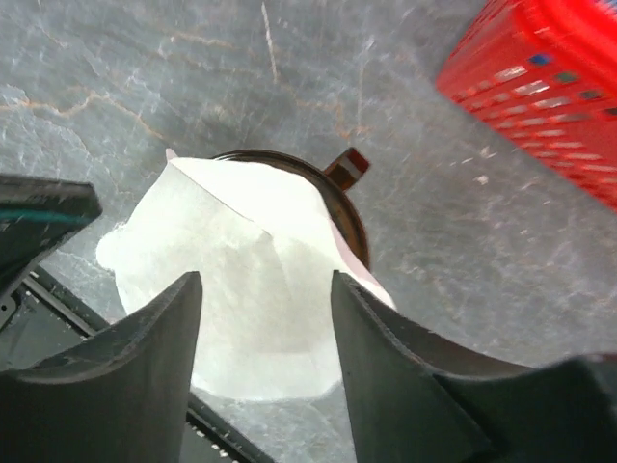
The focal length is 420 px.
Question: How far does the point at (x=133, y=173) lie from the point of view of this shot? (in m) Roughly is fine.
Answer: 0.39 m.

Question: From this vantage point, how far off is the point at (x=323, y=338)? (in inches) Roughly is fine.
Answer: 6 in.

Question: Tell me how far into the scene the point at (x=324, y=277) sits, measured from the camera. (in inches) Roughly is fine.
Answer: 6 in.

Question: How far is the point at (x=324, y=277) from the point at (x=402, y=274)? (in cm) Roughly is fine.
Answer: 27 cm.

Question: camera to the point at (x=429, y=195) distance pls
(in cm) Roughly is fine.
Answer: 40 cm.

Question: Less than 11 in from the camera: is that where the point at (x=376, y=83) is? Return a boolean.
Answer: False

